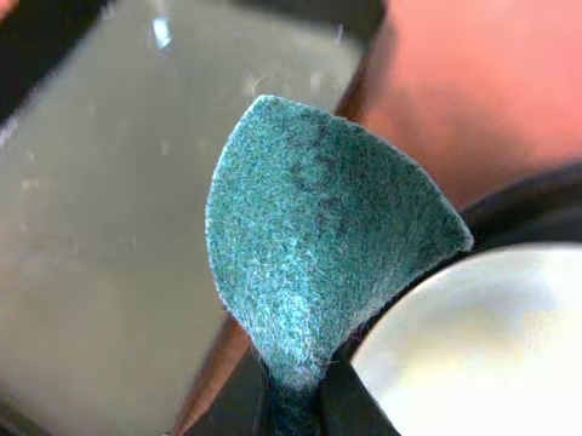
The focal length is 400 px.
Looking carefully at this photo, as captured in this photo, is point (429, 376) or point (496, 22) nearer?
point (429, 376)

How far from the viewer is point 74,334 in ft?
0.60

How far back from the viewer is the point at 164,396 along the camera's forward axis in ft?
0.56

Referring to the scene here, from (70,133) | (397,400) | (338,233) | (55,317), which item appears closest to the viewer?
(338,233)

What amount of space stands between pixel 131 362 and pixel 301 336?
0.13 meters

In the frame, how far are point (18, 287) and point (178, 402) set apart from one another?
99 mm

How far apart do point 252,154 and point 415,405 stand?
13.2 cm

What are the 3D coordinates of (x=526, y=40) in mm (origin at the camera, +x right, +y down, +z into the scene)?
(140, -106, 231)

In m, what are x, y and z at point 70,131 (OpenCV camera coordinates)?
(-0.125, -0.049, 0.224)

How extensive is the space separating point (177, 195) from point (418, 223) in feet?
0.48

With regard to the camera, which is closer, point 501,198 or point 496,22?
point 501,198

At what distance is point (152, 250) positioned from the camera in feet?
0.64

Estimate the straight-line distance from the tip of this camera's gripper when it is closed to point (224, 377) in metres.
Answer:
0.09

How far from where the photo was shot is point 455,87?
0.22 meters

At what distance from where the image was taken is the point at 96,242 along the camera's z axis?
19.8 cm

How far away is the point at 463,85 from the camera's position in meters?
0.22

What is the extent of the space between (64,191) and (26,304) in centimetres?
6.0

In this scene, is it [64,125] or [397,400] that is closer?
[397,400]

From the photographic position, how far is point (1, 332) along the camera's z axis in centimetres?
18.5

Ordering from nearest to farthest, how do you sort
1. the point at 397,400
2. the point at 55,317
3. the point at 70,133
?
the point at 397,400, the point at 55,317, the point at 70,133

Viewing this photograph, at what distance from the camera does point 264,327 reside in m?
0.08

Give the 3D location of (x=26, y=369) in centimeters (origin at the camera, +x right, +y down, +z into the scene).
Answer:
(-12.1, 6.9, 17.9)

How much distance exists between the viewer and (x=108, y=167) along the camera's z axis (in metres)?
0.21

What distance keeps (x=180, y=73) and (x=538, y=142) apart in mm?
205

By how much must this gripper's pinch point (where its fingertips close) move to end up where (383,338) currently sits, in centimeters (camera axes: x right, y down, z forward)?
(4.0, 1.8, 7.3)

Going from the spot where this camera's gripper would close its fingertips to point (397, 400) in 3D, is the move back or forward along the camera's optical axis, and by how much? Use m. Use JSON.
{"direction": "forward", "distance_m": 0.067}

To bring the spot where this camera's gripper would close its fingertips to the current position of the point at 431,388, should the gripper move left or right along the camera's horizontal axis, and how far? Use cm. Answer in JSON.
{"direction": "right", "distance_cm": 5.9}
